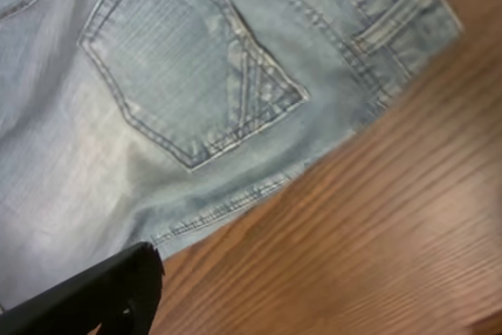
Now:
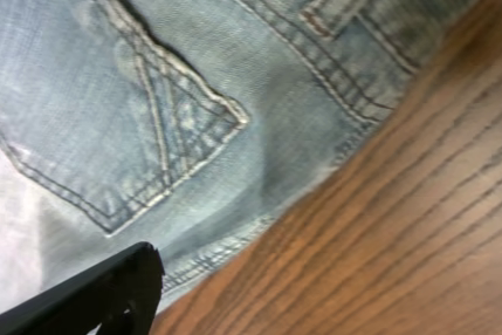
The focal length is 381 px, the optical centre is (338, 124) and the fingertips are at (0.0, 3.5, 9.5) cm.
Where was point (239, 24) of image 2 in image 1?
[311, 41]
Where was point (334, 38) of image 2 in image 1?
[368, 55]
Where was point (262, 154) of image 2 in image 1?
[311, 120]
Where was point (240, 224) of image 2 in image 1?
[289, 164]
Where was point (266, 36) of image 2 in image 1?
[327, 50]
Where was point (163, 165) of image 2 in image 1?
[240, 123]
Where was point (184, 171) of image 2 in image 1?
[255, 128]
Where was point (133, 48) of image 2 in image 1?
[243, 46]
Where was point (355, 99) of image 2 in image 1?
[376, 91]
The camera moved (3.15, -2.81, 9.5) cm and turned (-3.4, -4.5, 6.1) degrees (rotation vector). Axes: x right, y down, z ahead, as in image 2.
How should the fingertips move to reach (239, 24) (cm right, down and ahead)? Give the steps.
Match in image 1: (311, 41)
Lens distortion: small
With the camera's turn undone = (311, 41) rotated by (3.4, 4.5, -6.1) degrees = (331, 19)
Disparity in x = 331 - 239 = 92 px
Pixels from centre = 331 - 338 = -7 px
Depth = (focal length * move right - pixels from centre * move ahead) / disparity = (381 * 3.15 - (-7) * 9.5) / 92 = (1200.15 - (-66.5)) / 92 = 1266.65 / 92 = 13.8 cm
Right of the camera = (x - centre x) * depth / focal length = (239 - 338) * 13.8 / 381 = -3.6 cm
Down from the camera = (y - centre y) * depth / focal length = (24 - 124) * 13.8 / 381 = -3.6 cm
Offset = (right, down, depth) - fingertips = (-3.6, -3.6, 13.8) - (0.0, 3.5, 9.5) = (-3.6, -7.1, 4.3) cm
Would the fingertips close on that exact spot? no
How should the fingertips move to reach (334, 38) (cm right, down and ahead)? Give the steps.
Match in image 1: (368, 55)
Lens distortion: small
With the camera's turn undone = (368, 55) rotated by (3.4, 4.5, -6.1) degrees = (390, 26)
Disparity in x = 390 - 334 = 56 px
Pixels from centre = 390 - 338 = 52 px
Depth = (focal length * move right - pixels from centre * move ahead) / disparity = (381 * 3.15 - 52 * 9.5) / 56 = (1200.15 - 494) / 56 = 706.15 / 56 = 12.6 cm
Right of the camera = (x - centre x) * depth / focal length = (334 - 338) * 12.6 / 381 = -0.1 cm
Down from the camera = (y - centre y) * depth / focal length = (38 - 124) * 12.6 / 381 = -2.8 cm
Offset = (right, down, depth) - fingertips = (-0.1, -2.8, 12.6) - (0.0, 3.5, 9.5) = (-0.1, -6.3, 3.1) cm
Would the fingertips close on that exact spot? no
